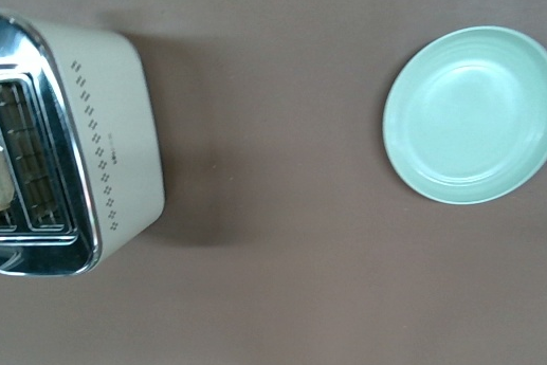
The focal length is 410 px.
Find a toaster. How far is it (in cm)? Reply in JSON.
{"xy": [57, 90], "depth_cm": 35.3}
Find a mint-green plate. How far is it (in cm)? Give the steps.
Pixel: (474, 113)
Edge pixels: (474, 28), (474, 202)
Span in pixels = 202 - 28 = 174 px
Physical span: about 19.8 cm
Depth = focal length * physical span / span in pixels = 410 * 19.8 / 174 = 46.7 cm
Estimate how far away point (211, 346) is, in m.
0.664
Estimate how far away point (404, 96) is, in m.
0.478
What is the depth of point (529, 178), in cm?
48.9
